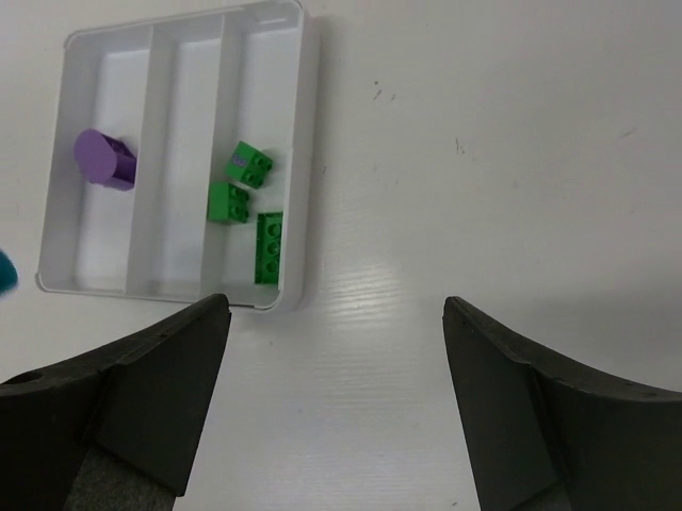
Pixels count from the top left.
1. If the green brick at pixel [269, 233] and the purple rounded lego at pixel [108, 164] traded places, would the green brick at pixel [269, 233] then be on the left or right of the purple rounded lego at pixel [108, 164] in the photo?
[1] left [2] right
1
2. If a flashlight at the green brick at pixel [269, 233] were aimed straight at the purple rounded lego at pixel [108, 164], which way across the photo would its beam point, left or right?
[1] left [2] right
1
